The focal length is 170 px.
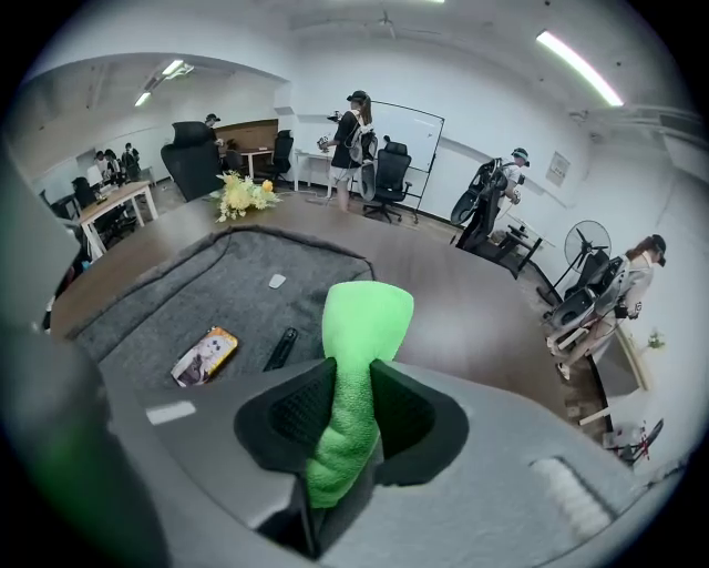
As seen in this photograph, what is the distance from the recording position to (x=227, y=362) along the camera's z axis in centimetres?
12.4

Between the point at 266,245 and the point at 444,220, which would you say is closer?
the point at 266,245

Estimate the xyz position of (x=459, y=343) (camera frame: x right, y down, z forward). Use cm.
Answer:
(15.2, 9.7, 21.3)

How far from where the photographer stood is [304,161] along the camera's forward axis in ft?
9.19

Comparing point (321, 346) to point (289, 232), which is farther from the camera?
point (289, 232)

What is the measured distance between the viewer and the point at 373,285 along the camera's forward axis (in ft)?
0.42

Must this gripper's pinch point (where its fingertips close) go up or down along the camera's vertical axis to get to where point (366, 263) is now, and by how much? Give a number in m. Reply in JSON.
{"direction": "up", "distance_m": 0.071}

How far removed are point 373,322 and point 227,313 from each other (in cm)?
17.1

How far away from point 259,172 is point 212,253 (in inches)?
152.58

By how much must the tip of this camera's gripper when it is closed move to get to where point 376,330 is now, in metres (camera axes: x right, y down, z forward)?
(0.021, -0.017, 0.004)

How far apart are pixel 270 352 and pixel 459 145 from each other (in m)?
3.28

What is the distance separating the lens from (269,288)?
0.20 metres

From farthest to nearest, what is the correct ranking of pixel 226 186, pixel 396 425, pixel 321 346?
pixel 226 186 > pixel 321 346 > pixel 396 425

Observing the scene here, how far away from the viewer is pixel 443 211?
8.829 ft

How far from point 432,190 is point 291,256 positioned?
3.06m

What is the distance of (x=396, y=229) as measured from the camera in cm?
47.3

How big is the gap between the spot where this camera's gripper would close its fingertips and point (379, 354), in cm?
2.3

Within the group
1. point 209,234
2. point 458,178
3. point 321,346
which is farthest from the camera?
point 458,178

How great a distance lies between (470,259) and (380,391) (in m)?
0.48

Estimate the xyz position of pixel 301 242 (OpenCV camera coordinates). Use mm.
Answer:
(-86, -56, 259)

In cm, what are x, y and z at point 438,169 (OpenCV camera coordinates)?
(135.2, -176.1, 229.3)

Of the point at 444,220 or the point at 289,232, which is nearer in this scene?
the point at 289,232

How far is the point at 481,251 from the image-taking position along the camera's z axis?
4.071 ft

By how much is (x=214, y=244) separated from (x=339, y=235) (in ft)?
0.85

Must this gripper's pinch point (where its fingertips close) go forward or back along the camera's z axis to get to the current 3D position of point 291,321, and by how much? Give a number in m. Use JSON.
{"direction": "forward", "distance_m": 0.058}

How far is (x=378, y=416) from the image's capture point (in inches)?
3.44

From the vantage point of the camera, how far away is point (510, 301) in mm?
312
